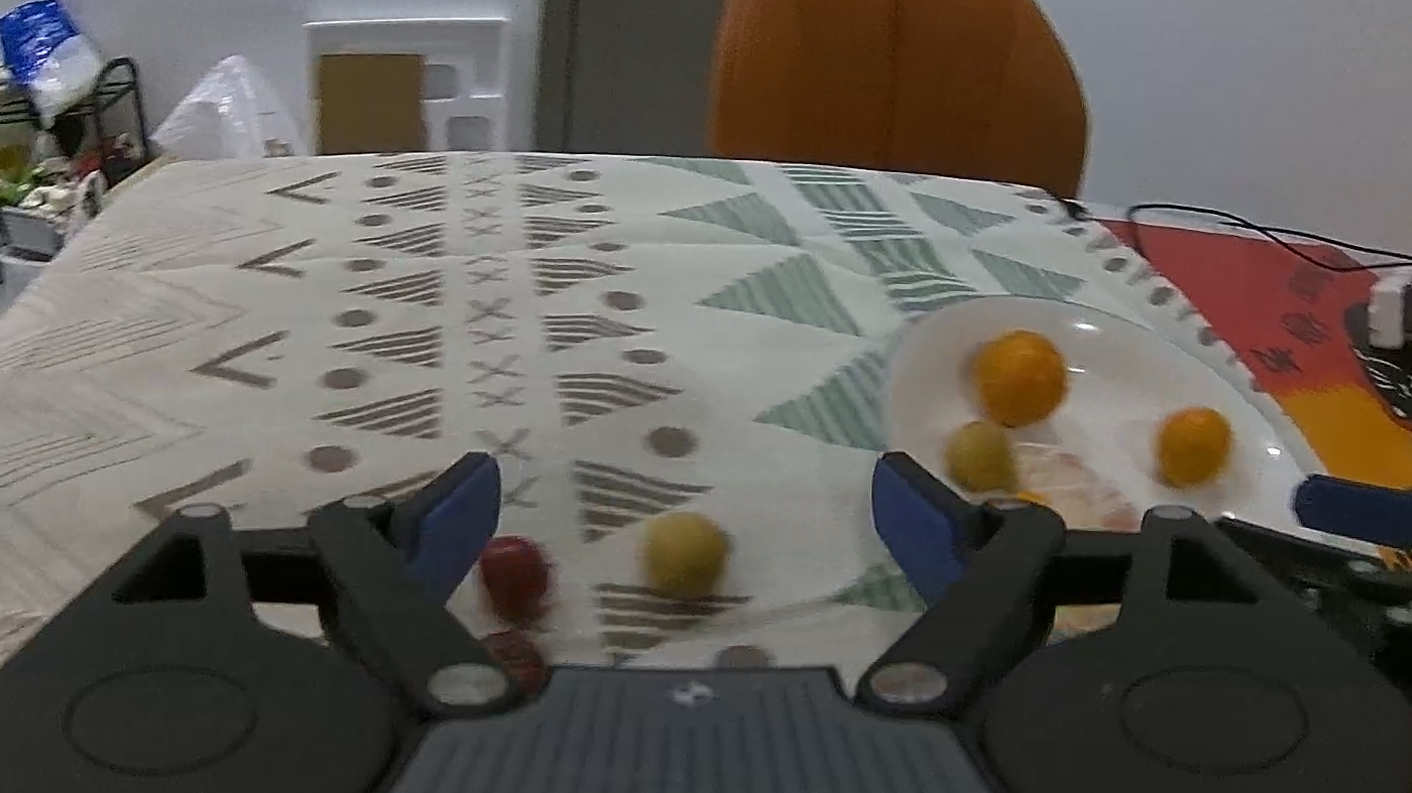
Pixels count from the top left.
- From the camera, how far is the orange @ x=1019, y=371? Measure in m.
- Around 0.289m.
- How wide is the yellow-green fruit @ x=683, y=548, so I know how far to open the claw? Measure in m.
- The yellow-green fruit @ x=683, y=548: about 0.026m.
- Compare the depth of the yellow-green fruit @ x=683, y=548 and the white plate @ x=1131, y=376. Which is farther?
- The white plate is farther.
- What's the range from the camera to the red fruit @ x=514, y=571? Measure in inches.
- It's roughly 8.0in from the lens.
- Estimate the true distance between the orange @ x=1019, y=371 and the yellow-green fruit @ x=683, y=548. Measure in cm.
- roughly 16.2cm
